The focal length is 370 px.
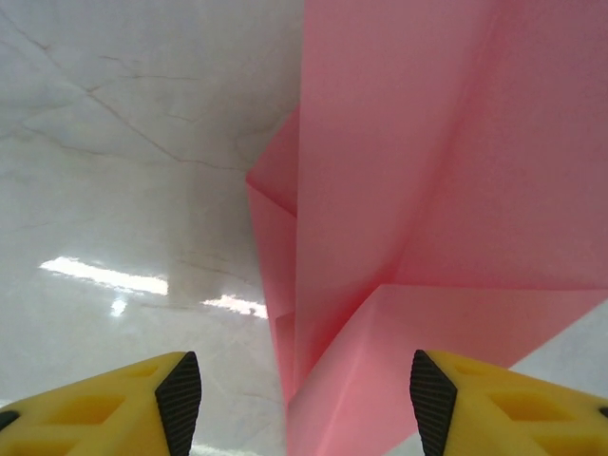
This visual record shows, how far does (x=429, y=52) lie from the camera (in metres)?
0.101

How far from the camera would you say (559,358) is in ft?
0.482

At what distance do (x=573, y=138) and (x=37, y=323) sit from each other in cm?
17.7

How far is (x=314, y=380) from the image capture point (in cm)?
12.6

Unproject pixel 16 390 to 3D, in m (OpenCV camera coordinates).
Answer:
(-0.097, 0.055, 0.127)

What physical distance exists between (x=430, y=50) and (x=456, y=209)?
0.159 ft

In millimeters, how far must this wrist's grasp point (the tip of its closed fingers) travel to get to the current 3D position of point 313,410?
52

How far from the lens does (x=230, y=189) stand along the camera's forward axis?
11.6cm

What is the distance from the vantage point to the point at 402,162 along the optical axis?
107mm

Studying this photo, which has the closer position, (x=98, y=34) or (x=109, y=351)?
(x=98, y=34)

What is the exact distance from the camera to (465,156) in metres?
0.116

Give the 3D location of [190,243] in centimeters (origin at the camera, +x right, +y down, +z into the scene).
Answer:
(-3.5, 0.5, 11.9)

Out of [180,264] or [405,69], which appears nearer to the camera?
[405,69]

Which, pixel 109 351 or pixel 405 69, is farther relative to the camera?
pixel 109 351

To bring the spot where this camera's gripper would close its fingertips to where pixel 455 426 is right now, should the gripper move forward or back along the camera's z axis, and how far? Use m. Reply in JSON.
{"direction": "back", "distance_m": 0.025}

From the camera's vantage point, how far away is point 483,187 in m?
0.117

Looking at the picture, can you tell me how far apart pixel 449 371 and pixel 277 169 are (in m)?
0.073

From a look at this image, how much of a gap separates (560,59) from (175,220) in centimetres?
12.3

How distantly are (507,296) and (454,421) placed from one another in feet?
0.218

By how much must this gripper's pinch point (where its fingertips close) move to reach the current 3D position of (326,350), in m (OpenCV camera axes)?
(0.007, 0.004, 0.029)

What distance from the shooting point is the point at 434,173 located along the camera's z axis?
0.379 ft

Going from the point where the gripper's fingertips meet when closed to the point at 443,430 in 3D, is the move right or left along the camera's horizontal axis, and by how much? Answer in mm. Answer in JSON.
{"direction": "right", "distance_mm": 27}

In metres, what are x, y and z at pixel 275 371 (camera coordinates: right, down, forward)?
(-0.009, 0.052, 0.135)

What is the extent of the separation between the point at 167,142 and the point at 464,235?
9.7 cm

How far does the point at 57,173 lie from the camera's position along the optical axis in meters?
0.110
